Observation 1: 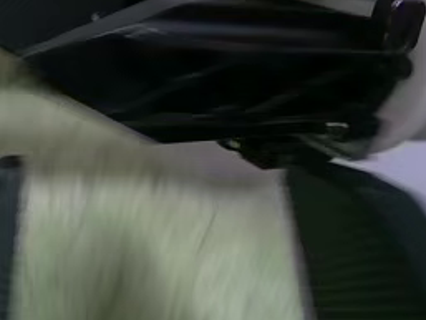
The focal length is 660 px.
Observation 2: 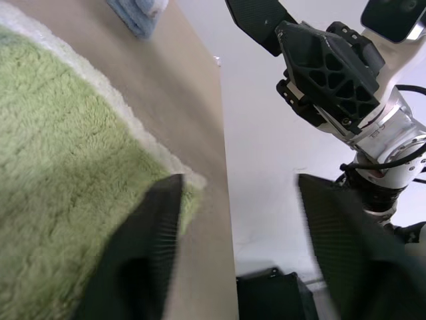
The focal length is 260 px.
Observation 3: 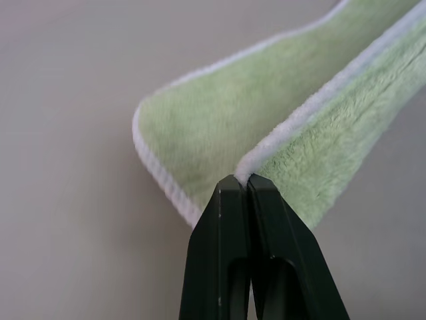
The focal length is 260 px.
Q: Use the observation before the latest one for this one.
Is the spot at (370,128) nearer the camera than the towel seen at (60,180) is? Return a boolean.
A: false
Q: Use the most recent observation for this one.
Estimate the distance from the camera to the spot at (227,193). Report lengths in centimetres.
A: Its depth is about 7.6 cm.
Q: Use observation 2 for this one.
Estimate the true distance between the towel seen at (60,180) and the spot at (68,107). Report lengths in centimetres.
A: roughly 3.6 cm
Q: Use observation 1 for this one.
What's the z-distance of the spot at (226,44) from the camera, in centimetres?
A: Depth: 12.5 cm.
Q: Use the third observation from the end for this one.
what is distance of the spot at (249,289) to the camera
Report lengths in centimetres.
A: I'd say 12.3 cm.
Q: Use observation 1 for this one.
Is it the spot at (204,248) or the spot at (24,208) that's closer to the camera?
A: Looks like the spot at (24,208).
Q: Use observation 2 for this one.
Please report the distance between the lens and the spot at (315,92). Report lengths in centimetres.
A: That's 13.9 cm.
